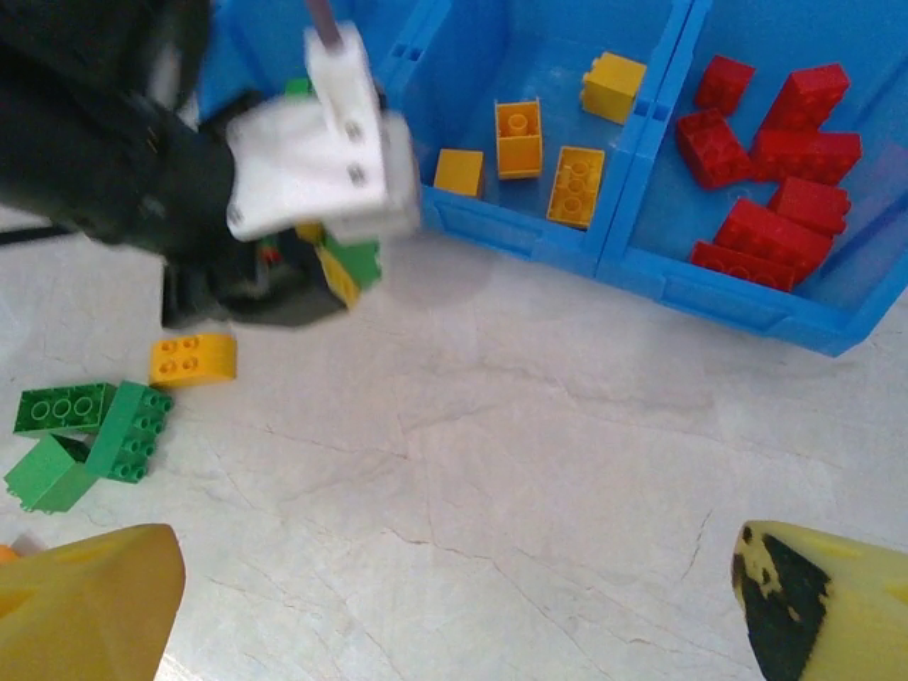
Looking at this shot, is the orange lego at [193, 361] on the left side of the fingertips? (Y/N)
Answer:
Y.
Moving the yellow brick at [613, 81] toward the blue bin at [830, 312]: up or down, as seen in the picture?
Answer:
Down.
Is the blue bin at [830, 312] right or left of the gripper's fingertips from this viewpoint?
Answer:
Right.
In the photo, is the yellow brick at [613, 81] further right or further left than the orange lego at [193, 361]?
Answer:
Right.
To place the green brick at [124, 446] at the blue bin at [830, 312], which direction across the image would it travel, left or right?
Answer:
Right.
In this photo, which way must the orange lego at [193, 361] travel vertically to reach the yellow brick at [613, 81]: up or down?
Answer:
Up.
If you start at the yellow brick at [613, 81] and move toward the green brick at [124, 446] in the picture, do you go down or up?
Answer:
Down.
